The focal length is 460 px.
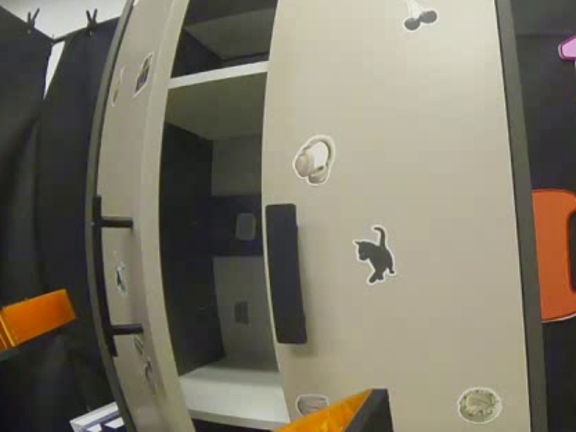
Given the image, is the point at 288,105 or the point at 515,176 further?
the point at 288,105

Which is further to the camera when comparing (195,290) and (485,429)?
(195,290)

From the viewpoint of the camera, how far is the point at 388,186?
1.367ft

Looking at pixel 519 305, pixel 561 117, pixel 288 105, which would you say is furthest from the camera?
pixel 561 117

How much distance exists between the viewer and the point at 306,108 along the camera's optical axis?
453 mm

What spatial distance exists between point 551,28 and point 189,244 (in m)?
0.960

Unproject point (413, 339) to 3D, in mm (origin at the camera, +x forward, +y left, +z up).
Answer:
(400, -113, -137)

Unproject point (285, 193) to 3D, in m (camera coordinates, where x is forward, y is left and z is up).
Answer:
(0.451, 0.002, 0.026)

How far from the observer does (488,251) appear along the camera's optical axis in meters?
0.381

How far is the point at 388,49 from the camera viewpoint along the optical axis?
0.430 metres

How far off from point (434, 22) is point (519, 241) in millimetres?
281

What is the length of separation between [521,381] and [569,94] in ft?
2.487

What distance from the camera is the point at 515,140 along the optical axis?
0.379m

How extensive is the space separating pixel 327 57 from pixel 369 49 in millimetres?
46

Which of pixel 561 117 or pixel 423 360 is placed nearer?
pixel 423 360

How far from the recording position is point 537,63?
0.816m

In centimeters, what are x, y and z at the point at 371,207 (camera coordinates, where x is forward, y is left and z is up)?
(42.1, -8.1, 1.0)

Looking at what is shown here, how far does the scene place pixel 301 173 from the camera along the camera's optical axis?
0.448m

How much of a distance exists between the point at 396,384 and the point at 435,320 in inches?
3.38

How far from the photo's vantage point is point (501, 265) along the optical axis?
37.6 centimetres

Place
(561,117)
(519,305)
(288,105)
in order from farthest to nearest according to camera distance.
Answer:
(561,117) > (288,105) > (519,305)

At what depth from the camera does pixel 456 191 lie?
1.295ft

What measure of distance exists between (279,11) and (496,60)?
0.871ft
